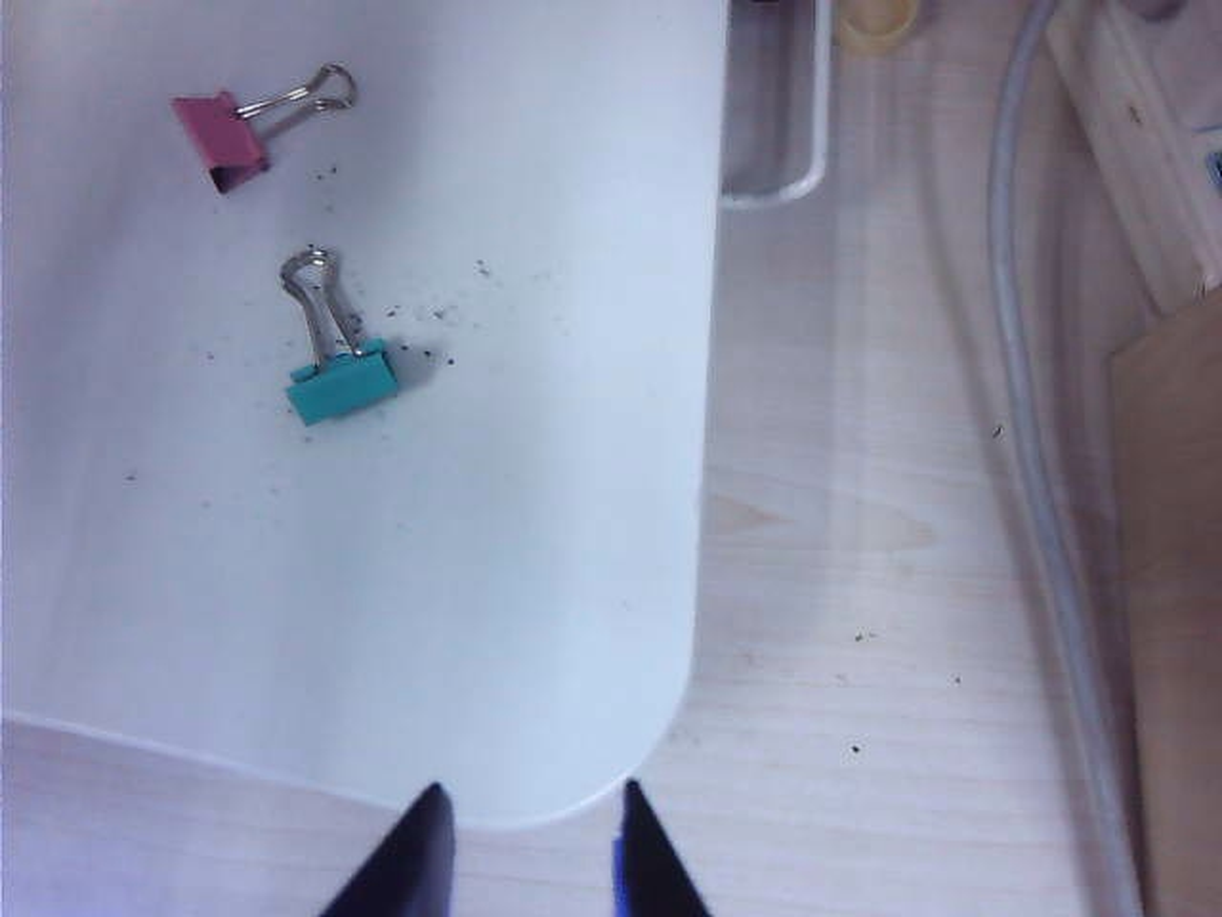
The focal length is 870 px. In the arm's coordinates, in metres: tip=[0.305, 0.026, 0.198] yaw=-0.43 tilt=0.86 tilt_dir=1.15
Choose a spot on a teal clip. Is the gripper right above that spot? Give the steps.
Teal clip: pixel (340, 383)
Going straight down, the gripper lands at: (594, 763)
Offset right in the image: about -0.067 m
Offset up in the image: about 0.090 m
Image right, in the arm's axes = (cos(yaw), sin(yaw)) = (cos(-0.43), sin(-0.43)) = (0.909, -0.417)
Image up, in the arm's axes = (-sin(yaw), cos(yaw)) = (0.417, 0.909)
Move = offset right * image right + offset up * image up = -0.067 * (0.909, -0.417) + 0.090 * (0.417, 0.909) = (-0.023, 0.110) m
Target = tip + move = (0.305, 0.026) + (-0.023, 0.110) = (0.282, 0.136) m
Length of the move = sqrt((-0.023)^2 + 0.110^2) = 0.112 m
Lined up (within 0.02 m)? 0.112 >= 0.02, so no
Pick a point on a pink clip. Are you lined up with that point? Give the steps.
Pink clip: pixel (218, 125)
Going straight down, the gripper lands at: (594, 763)
Offset right in the image: about -0.109 m
Offset up in the image: about 0.166 m
Image right, in the arm's axes = (cos(yaw), sin(yaw)) = (cos(-0.43), sin(-0.43)) = (0.909, -0.417)
Image up, in the arm's axes = (-sin(yaw), cos(yaw)) = (0.417, 0.909)
Move = offset right * image right + offset up * image up = -0.109 * (0.909, -0.417) + 0.166 * (0.417, 0.909) = (-0.030, 0.196) m
Target = tip + move = (0.305, 0.026) + (-0.030, 0.196) = (0.275, 0.222) m
Length of the move = sqrt((-0.030)^2 + 0.196^2) = 0.198 m
Lined up (within 0.02 m)? 0.198 >= 0.02, so no
